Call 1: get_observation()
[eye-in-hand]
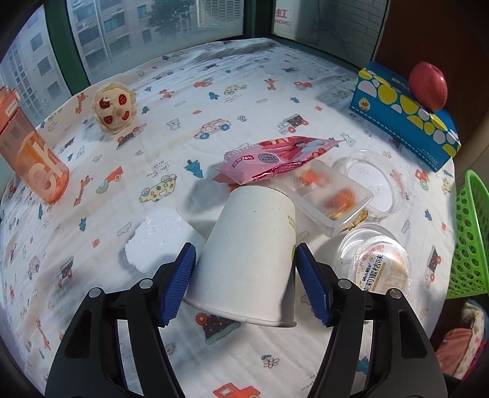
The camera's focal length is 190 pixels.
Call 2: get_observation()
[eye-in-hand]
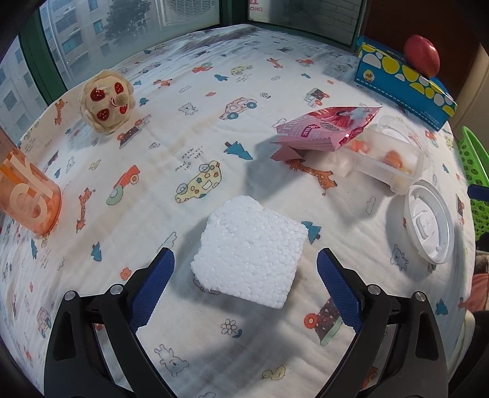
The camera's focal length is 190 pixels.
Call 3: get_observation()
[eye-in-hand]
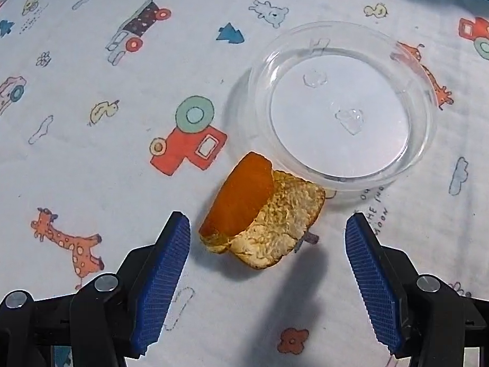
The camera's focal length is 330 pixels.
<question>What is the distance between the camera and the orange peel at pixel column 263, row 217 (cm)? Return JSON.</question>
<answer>{"answer_cm": 12}</answer>
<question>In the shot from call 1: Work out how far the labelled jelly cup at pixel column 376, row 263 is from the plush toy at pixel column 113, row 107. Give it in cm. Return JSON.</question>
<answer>{"answer_cm": 37}</answer>
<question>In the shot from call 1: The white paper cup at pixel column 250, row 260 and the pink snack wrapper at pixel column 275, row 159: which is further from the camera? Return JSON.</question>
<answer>{"answer": "pink snack wrapper"}</answer>
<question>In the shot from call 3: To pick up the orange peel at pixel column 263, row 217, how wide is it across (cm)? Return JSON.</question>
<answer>{"answer_cm": 4}</answer>
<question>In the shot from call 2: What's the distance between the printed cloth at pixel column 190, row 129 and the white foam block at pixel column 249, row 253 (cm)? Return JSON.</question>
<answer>{"answer_cm": 15}</answer>
